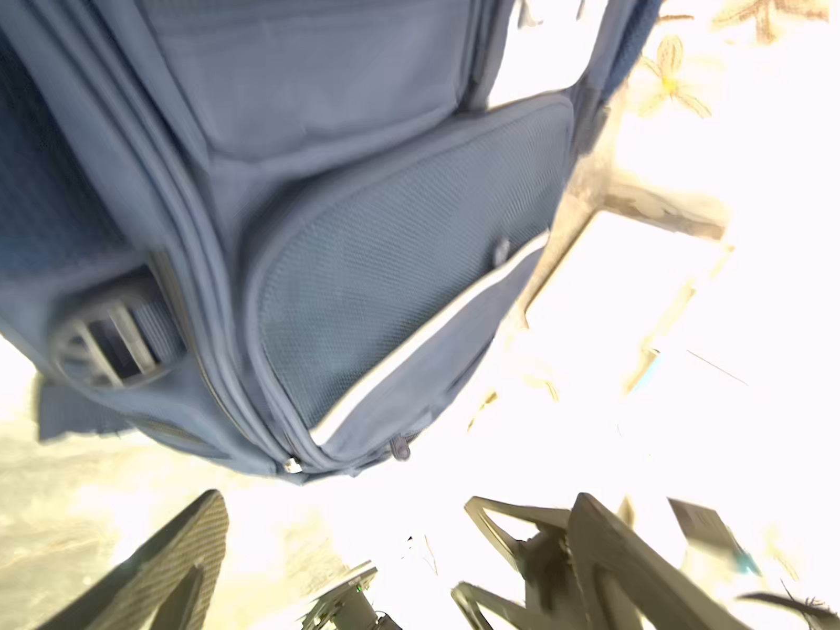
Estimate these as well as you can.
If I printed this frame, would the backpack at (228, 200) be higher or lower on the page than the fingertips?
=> higher
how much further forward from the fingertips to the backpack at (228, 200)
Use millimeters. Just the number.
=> 31
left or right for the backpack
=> left
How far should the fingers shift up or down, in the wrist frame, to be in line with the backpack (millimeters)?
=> up 71
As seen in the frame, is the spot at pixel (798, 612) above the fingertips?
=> no
